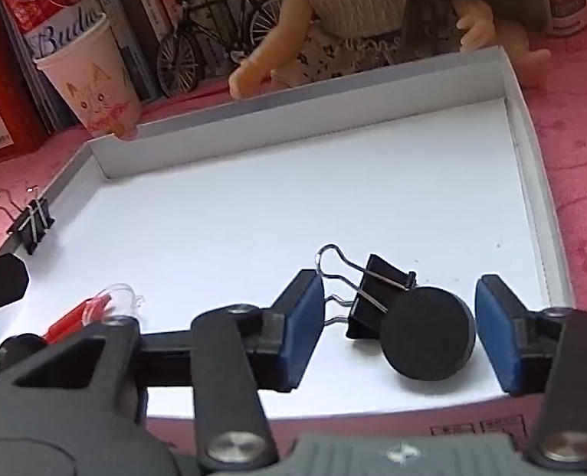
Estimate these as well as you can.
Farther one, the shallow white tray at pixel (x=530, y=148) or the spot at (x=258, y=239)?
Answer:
the spot at (x=258, y=239)
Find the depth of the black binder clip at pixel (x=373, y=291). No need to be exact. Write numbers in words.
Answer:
two hundred twenty-two millimetres
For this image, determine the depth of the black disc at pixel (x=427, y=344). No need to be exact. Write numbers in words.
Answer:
one hundred eighty-seven millimetres
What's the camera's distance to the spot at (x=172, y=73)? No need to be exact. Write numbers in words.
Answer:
five hundred eighteen millimetres
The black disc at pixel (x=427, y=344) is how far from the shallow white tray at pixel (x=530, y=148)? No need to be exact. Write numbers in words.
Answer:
ninety-four millimetres
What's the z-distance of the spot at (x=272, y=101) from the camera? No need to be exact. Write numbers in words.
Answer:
three hundred fifty-two millimetres
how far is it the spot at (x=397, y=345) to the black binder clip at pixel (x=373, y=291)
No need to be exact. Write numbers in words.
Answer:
thirty-four millimetres
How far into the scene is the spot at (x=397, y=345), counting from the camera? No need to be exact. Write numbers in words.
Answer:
one hundred ninety-two millimetres
